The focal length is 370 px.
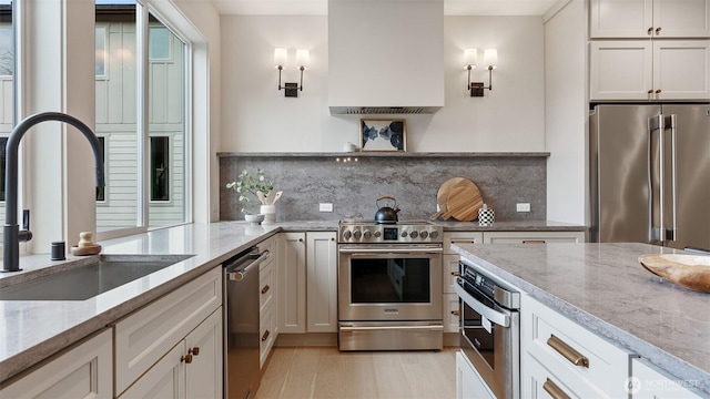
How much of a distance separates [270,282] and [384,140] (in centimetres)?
168

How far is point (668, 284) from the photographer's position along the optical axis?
1.00 meters

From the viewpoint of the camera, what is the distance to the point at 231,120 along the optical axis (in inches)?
135

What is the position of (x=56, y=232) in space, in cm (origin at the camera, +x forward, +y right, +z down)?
(156, -127, 14)

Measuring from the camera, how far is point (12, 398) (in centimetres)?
59

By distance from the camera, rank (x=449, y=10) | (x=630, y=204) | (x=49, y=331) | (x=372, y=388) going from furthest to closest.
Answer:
(x=449, y=10) > (x=630, y=204) > (x=372, y=388) > (x=49, y=331)

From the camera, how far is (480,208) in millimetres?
3352

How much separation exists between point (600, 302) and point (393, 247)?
1972mm

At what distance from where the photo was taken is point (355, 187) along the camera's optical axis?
3479mm

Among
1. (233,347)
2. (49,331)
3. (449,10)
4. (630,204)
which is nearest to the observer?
(49,331)

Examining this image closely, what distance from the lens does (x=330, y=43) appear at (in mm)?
3000

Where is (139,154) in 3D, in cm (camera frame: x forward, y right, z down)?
(238, -140, -29)

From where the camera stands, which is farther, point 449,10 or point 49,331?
point 449,10

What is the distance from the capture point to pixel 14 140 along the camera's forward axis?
1.19 metres

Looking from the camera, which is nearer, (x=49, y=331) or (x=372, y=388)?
(x=49, y=331)

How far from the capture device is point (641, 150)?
273 cm

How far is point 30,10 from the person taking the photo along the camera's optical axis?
1539 mm

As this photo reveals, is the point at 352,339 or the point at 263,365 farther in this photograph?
the point at 352,339

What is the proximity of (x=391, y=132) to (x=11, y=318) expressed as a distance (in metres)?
3.02

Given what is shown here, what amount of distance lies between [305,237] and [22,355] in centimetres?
227

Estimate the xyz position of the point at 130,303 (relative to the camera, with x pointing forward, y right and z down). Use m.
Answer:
(0.89, -0.54, 0.25)

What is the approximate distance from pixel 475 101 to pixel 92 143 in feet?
10.2

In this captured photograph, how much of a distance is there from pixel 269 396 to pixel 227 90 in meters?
2.61
